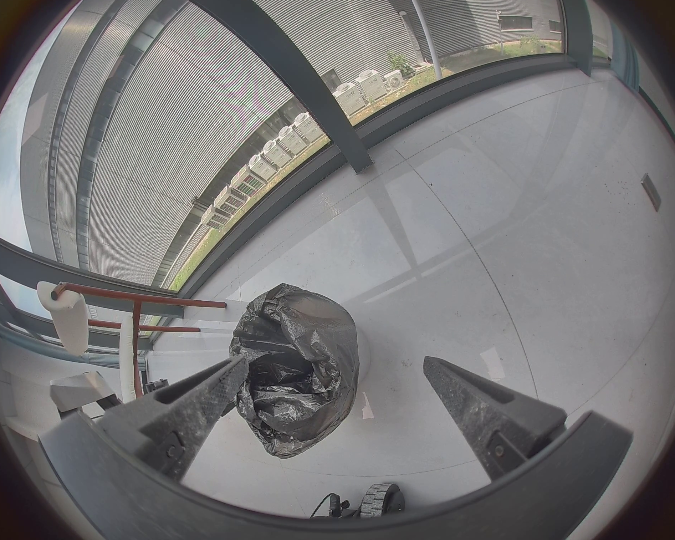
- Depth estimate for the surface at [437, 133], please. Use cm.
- 44.5 cm
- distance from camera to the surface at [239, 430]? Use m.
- 0.581 m
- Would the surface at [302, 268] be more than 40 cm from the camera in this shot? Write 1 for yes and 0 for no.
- 1
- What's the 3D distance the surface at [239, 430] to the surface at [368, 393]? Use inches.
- 25.7 in
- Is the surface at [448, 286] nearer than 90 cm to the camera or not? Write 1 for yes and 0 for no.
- 1
